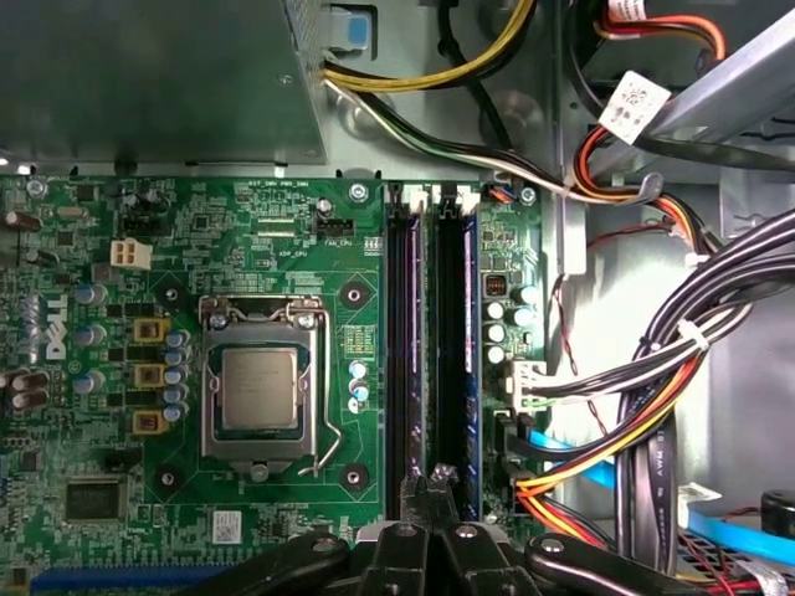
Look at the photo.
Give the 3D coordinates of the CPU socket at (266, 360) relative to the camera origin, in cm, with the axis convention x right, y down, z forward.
[-5.2, 2.2, 19.8]
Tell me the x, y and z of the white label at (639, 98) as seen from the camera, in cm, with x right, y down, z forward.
[6.9, -5.8, 13.8]
